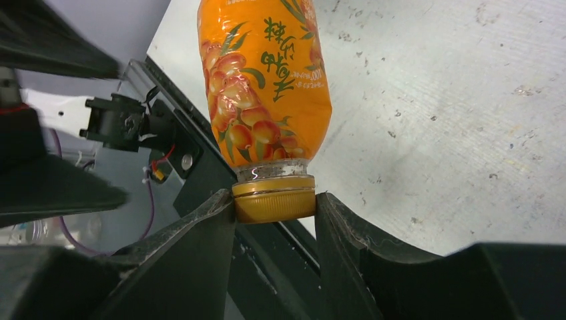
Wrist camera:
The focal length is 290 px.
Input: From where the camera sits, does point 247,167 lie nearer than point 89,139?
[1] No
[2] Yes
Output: 2
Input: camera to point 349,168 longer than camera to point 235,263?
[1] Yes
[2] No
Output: 2
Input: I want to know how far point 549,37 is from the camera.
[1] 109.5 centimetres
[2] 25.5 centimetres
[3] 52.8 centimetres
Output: 2
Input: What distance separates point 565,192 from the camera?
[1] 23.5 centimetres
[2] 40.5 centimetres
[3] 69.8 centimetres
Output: 1
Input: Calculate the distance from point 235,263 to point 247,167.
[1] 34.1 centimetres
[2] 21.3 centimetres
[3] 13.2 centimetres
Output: 1
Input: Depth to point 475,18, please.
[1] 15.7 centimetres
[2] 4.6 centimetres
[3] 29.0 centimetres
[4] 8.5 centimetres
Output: 3
